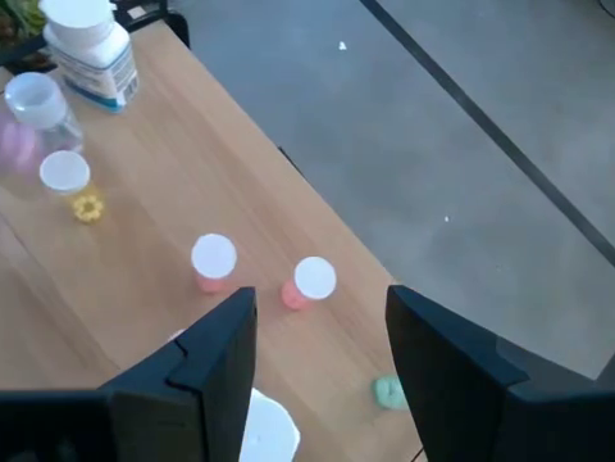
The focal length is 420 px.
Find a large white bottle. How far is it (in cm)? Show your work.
Pixel: (91, 51)
Edge pixels: (53, 59), (132, 47)
Apparent size = sqrt((132 - 53)^2 + (59 - 47)^2) = 80 px
Actual size ≈ 5.5 cm
Depth = focal length * actual size / apparent size = 420 * 5.5 / 80 = 28.9 cm
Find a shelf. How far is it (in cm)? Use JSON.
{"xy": [165, 180], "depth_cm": 32.3}
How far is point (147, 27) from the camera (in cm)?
36.5
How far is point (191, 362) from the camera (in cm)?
6.6
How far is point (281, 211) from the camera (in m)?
0.333
